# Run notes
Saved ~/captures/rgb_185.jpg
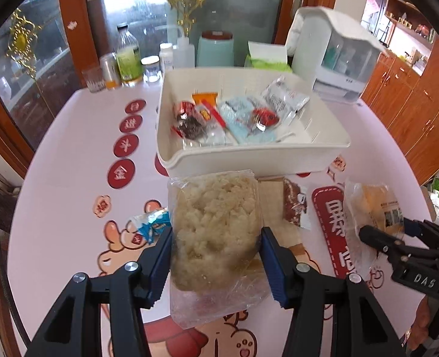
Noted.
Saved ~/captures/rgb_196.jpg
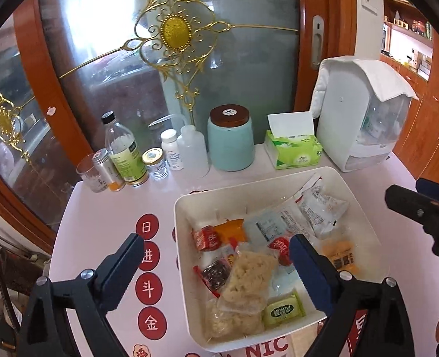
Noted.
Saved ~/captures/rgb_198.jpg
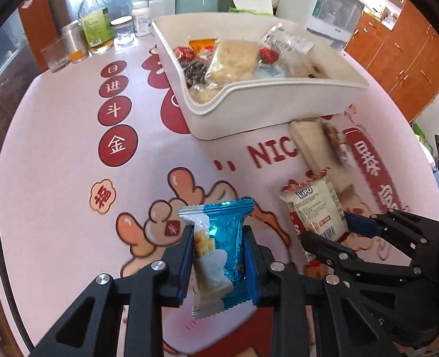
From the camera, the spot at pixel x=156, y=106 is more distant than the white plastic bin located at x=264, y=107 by 1.9 inches.
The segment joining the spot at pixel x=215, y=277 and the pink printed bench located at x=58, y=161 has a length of 9.7 inches.
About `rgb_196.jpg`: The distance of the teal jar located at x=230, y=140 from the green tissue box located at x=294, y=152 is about 6.0 inches.
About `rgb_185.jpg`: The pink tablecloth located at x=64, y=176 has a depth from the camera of 11.0 inches.
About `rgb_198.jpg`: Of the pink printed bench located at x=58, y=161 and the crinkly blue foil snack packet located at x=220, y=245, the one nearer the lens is the crinkly blue foil snack packet.
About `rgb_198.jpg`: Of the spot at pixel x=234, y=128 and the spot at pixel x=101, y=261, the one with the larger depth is the spot at pixel x=234, y=128.
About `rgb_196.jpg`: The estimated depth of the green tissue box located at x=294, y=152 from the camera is 16.0 inches.
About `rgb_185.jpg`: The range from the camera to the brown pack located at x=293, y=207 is 9.9 inches.
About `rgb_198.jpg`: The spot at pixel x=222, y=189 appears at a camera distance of 7.6 inches.
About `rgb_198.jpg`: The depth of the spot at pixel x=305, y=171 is 8.5 inches.
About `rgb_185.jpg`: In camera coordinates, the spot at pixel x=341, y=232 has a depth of 10.2 inches.
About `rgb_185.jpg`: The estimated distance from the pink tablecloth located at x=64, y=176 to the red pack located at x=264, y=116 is 16.0 inches.
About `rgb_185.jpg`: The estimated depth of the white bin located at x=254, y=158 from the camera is 9.8 inches.
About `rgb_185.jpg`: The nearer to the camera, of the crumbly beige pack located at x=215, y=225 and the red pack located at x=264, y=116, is the crumbly beige pack.
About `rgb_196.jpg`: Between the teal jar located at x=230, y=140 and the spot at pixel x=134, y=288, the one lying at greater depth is the teal jar located at x=230, y=140.
